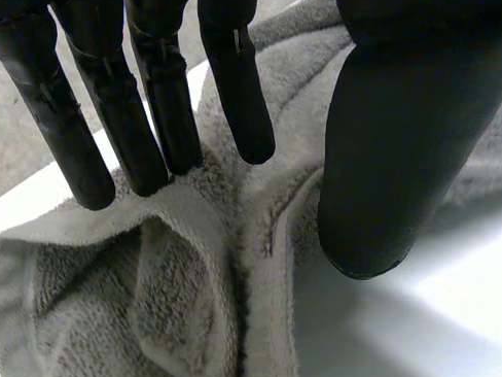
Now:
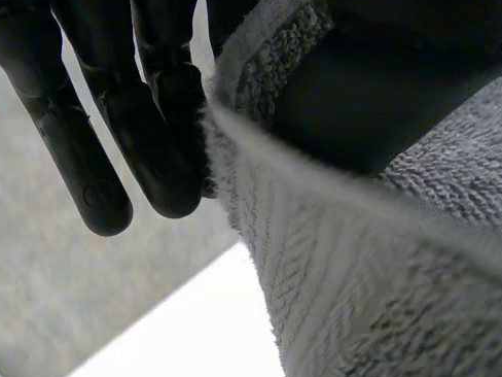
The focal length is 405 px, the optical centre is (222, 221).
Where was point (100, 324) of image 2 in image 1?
out of view
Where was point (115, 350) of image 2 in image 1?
out of view
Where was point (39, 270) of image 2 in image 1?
out of view
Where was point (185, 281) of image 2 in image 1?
[47, 163]
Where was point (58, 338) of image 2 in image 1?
out of view
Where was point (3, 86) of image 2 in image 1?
out of view
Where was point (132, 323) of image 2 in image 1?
out of view
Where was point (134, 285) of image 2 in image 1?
out of view
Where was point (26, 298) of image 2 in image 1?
out of view
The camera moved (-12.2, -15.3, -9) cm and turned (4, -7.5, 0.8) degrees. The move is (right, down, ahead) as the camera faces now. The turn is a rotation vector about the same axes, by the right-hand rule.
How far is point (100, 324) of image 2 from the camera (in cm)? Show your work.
In image 1: out of view, so can't triangulate
Depth by eye ≈ 71.6 cm
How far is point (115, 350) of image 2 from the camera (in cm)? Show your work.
In image 1: out of view, so can't triangulate
Depth by eye ≈ 69.3 cm
